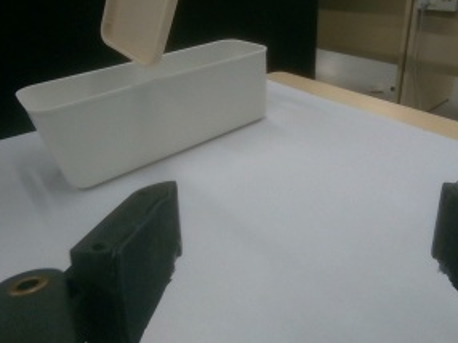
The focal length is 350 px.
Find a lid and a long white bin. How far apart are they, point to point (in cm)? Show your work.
Lid: pixel (140, 5), depth ≈ 33.3 cm
Long white bin: pixel (119, 116), depth ≈ 35.4 cm
Offset across the image ≈ 10.7 cm
Depth offset = 35.4 - 33.3 = 2.1 cm
Total distance = √(offset across the image² + depth offset²) = √(10.7² + 2.1²) = 10.9 cm
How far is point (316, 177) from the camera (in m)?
0.363
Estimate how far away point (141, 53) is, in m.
0.332
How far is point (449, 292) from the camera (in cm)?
23.6
